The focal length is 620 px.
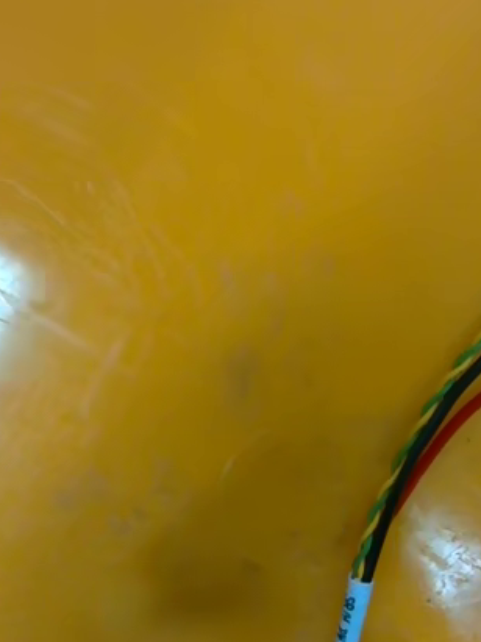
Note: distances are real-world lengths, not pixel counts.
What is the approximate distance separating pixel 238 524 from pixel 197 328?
0.123ft

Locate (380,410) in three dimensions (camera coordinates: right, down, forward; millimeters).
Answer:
(23, 15, 101)

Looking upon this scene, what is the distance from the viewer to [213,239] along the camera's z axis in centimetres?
9.4

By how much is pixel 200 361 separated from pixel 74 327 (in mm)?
21

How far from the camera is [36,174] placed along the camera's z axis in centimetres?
9.2

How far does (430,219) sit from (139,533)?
0.240ft

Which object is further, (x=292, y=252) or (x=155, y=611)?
(x=155, y=611)

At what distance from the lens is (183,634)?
0.117 metres

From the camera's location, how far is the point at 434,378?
0.324 ft

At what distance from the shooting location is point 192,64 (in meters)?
0.087

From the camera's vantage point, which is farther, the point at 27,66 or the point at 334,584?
the point at 334,584

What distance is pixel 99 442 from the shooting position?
105 millimetres

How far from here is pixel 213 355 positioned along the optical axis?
9.9 centimetres

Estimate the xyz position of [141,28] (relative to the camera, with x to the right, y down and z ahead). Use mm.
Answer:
(-13, -39, 86)

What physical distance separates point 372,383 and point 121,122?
0.055m

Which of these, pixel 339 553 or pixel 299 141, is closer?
pixel 299 141

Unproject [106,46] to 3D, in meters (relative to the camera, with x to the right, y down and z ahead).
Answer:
(-0.018, -0.037, 0.087)

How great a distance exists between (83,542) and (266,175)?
2.86 inches

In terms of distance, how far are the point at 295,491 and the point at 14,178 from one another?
0.067 metres

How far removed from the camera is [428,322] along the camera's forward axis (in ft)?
0.316

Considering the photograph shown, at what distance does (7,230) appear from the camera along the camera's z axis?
95mm
